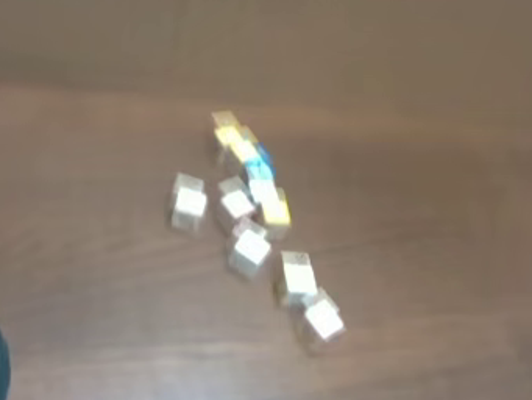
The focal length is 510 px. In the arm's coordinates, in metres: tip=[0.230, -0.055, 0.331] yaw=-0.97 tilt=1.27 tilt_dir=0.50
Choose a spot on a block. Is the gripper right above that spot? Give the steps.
Block: at (297, 289)
Spot straight below the gripper: below the image
Error right in the image: about 0.137 m
Error up in the image: about 0.235 m
Image right, in the arm's axes = (cos(yaw), sin(yaw)) = (cos(-0.97), sin(-0.97)) = (0.565, -0.825)
Image up, in the arm's axes = (-sin(yaw), cos(yaw)) = (0.825, 0.565)
Move = error right * image right + error up * image up = 0.137 * (0.565, -0.825) + 0.235 * (0.825, 0.565) = (0.271, 0.020) m
New position = tip + move = (0.230, -0.055) + (0.271, 0.020) = (0.501, -0.035) m
Length of the move = sqrt(0.271^2 + 0.020^2) = 0.272 m
Lined up (within 0.02 m)? 0.272 >= 0.02, so no
